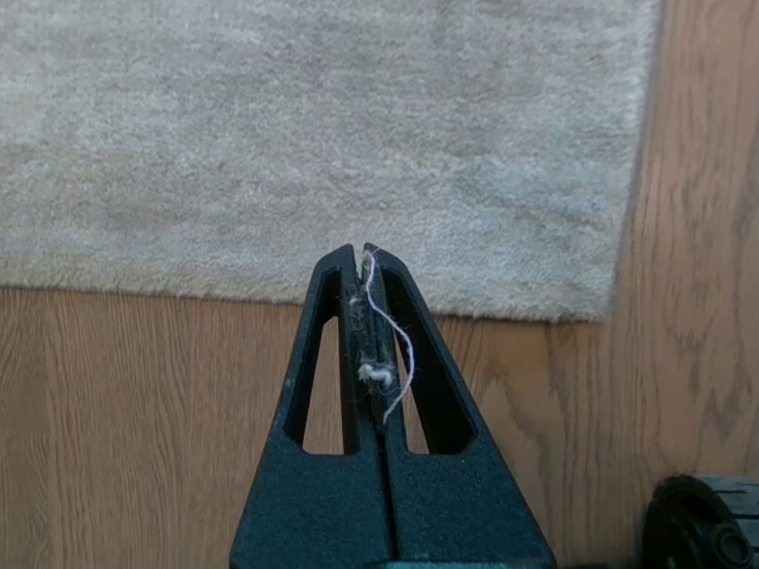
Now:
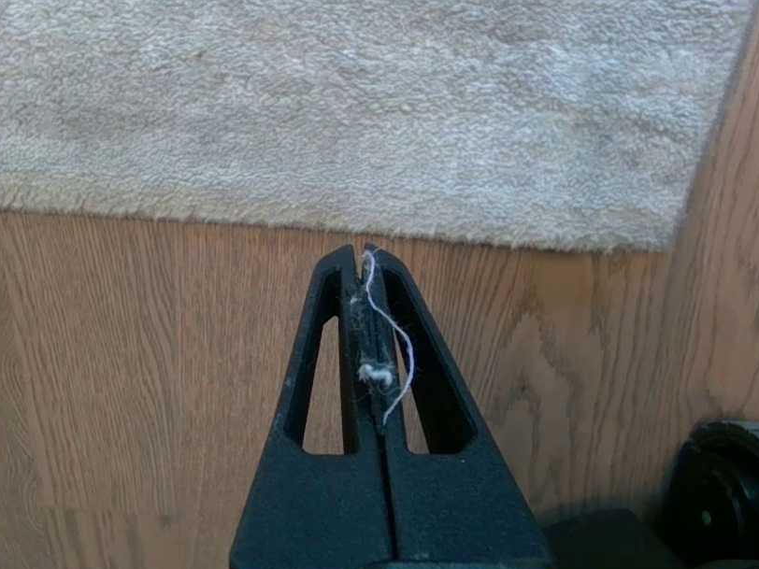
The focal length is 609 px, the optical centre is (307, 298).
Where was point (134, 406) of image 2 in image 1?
[147, 469]
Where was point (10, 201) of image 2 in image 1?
[59, 280]
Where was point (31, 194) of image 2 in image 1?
[76, 275]
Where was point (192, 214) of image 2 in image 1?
[208, 292]
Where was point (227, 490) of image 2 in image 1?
[228, 555]
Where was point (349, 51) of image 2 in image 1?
[336, 163]
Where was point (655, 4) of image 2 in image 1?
[566, 128]
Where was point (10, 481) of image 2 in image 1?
[24, 548]
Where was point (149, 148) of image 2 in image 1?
[176, 236]
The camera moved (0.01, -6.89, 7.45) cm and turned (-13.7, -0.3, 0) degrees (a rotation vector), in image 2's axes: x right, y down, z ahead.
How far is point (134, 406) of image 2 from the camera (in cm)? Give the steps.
Same point in image 1: (147, 469)
Lens distortion: small
With the camera's turn undone = (147, 469) rotated by (13.7, 0.3, 0) degrees = (156, 319)
Parallax in y = 319 - 406 = -87 px
Pixels from centre = 319 - 298 = 21 px
Depth = (focal length * move down - pixels from centre * move ahead) / parallax = (609 * (-6.89) - 21 * 7.45) / (-87) = (-4196.01 - 156.45) / (-87) = -4352.46 / (-87) = 50.0 cm
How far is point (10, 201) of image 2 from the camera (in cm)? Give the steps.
Same point in image 1: (59, 280)
Lens distortion: small
With the camera's turn undone = (59, 280) rotated by (13.7, 0.3, 0) degrees = (54, 131)
Parallax in y = 131 - 201 = -70 px
Pixels from centre = 131 - 298 = -167 px
Depth = (focal length * move down - pixels from centre * move ahead) / parallax = (609 * (-6.89) - (-167) * 7.45) / (-70) = (-4196.01 - (-1244.15)) / (-70) = -2951.86 / (-70) = 42.2 cm
